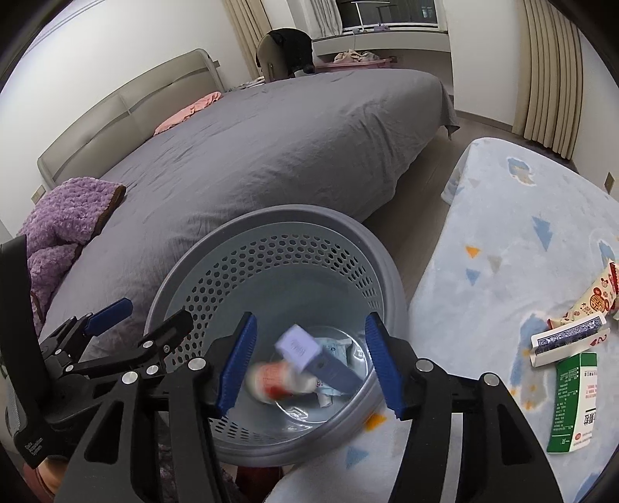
How far back from the lens is the spot at (214, 320)?
1) 5 inches 2) 3 inches 3) 12 inches 4) 8 inches
3) 12 inches
At what distance from the camera does the pale patterned table cover at (503, 240) appear?
1) 4 inches 2) 7 inches 3) 14 inches 4) 2 inches
2) 7 inches
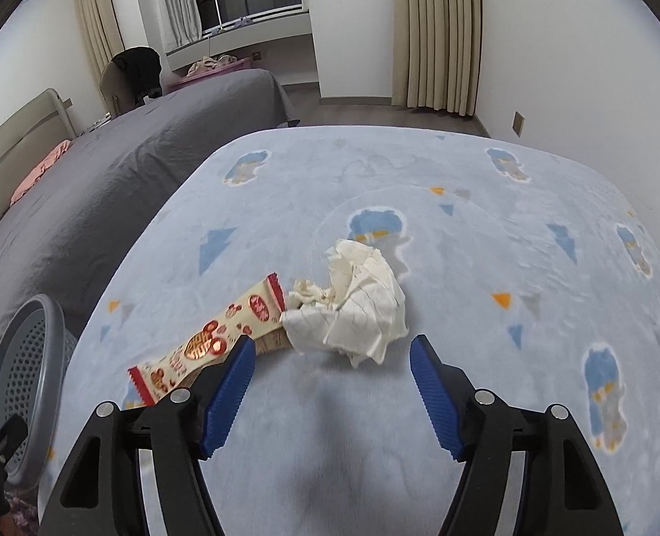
How far back from the lens is the spot at (450, 124)?
1) 55 inches 2) 451 inches 3) 223 inches 4) 111 inches
1) 55 inches
At what distance from the camera does the crumpled white tissue at (358, 303) appear?
1) 10 inches 2) 6 inches
2) 6 inches
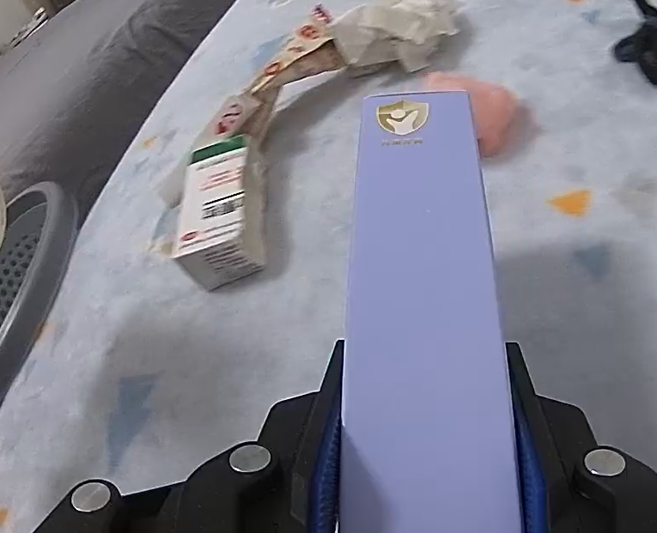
How far back from the lens is the long lavender box at (426, 306), in inches? Roughly is fine.
4 inches
At what distance from the camera does the spot at (73, 398) appear?
1) 11 inches 2) 19 inches
1) 11 inches
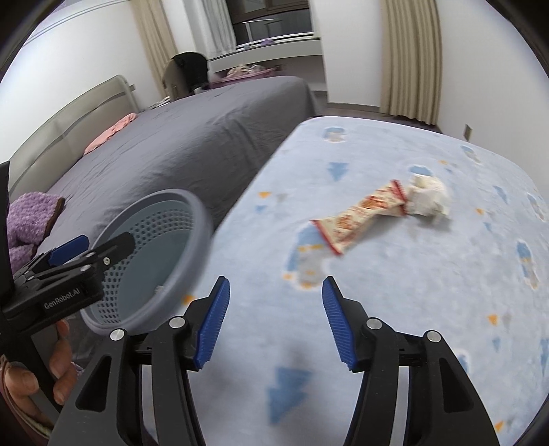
How far back from the lens is the spot at (406, 259)?
1) 8 inches 2) 4 inches 3) 2 inches
1) 8 inches
At what distance from the camera does the pale blue patterned blanket at (423, 280) appear?
1) 18 inches 2) 11 inches 3) 7 inches
3) 7 inches
